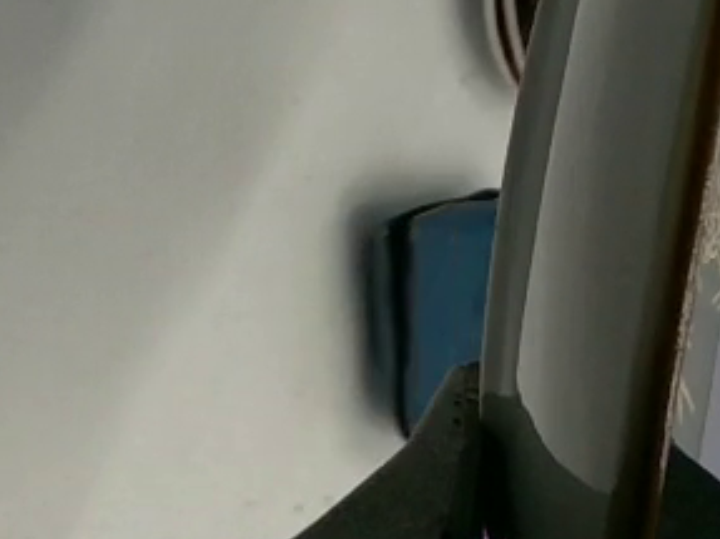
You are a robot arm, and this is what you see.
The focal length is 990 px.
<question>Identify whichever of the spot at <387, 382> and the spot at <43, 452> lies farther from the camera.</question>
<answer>the spot at <387, 382></answer>
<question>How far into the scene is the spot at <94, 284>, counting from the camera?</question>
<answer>0.390 m</answer>
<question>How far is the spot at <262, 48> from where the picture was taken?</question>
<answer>0.432 m</answer>
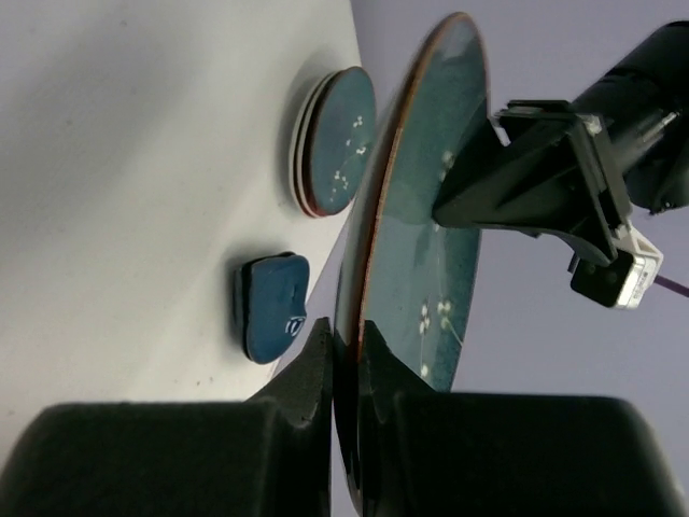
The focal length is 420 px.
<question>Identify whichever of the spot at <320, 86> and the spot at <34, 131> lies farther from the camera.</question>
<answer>the spot at <320, 86></answer>
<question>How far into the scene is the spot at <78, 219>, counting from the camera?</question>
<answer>0.321 m</answer>
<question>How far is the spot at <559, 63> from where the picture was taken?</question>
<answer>0.630 m</answer>
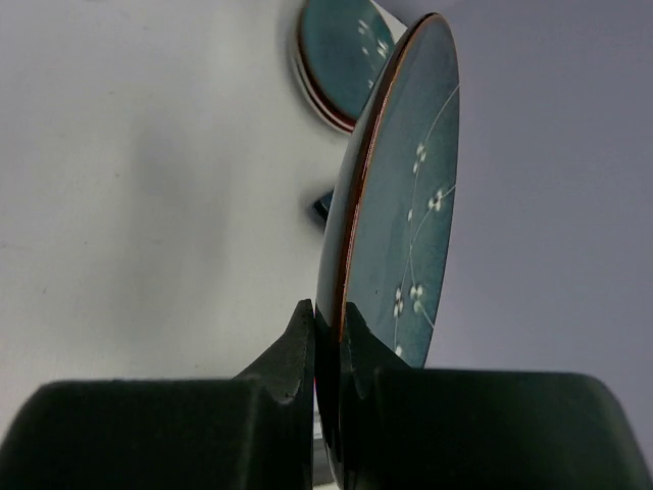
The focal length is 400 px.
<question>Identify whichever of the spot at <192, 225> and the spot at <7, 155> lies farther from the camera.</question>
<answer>the spot at <192, 225></answer>
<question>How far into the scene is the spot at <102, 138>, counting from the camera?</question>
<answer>0.415 m</answer>
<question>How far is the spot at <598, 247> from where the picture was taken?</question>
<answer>0.536 m</answer>
